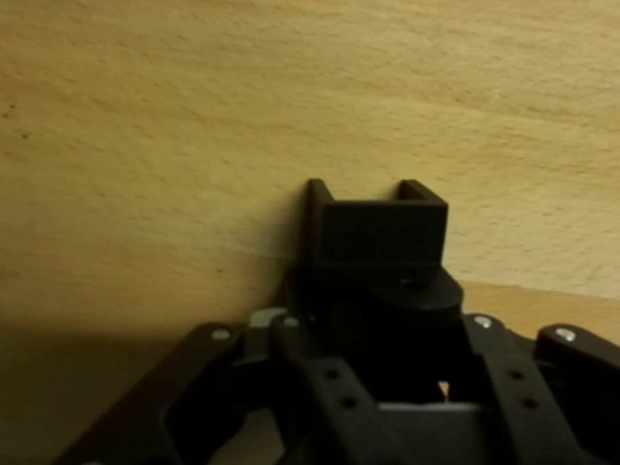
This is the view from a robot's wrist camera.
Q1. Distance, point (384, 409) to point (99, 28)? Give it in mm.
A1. 129

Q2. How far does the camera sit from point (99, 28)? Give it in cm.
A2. 13.5

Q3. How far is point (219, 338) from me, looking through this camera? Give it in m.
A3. 0.115

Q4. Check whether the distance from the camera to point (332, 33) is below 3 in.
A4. No

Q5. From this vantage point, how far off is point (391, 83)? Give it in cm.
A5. 15.0

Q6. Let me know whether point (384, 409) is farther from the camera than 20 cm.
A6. No

